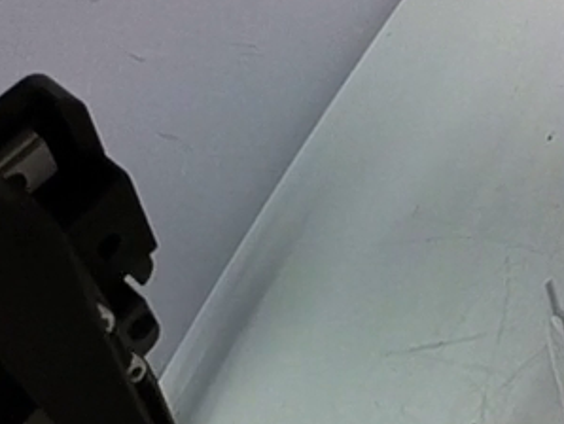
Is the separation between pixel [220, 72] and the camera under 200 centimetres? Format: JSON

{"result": true}

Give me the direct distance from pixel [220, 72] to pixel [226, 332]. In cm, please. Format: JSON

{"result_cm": 25}

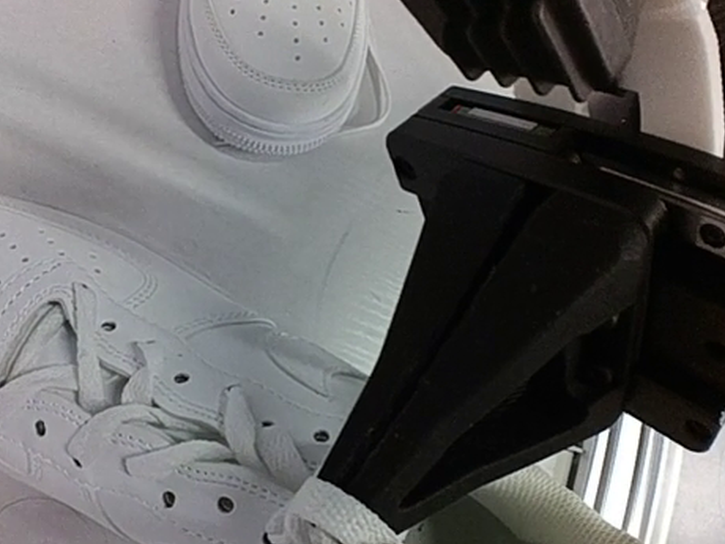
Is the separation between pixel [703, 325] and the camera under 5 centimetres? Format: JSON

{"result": false}

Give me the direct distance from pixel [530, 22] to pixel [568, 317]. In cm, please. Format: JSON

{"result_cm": 5}

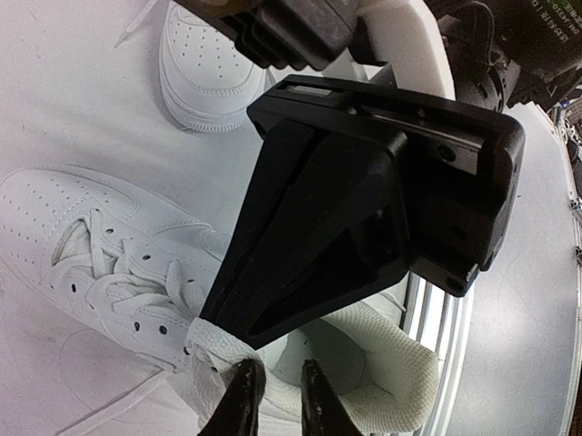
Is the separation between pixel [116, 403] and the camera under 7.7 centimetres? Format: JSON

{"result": false}

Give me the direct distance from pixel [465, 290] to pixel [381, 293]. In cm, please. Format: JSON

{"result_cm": 17}

